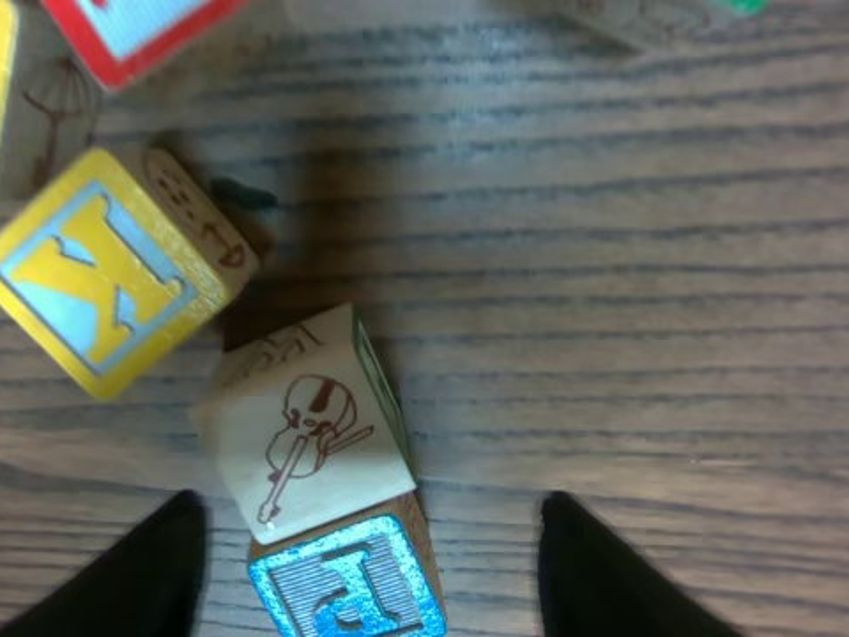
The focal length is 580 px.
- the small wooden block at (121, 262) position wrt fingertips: Left 36 millimeters, up 42 millimeters and forward 11 millimeters
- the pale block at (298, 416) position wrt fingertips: Left 10 millimeters, up 15 millimeters and forward 8 millimeters
